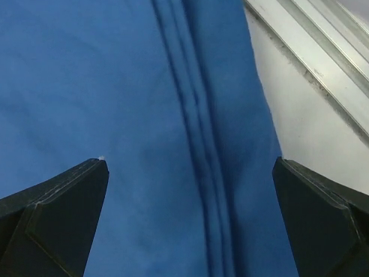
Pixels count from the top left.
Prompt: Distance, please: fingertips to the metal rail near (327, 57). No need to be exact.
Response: Around 6 inches

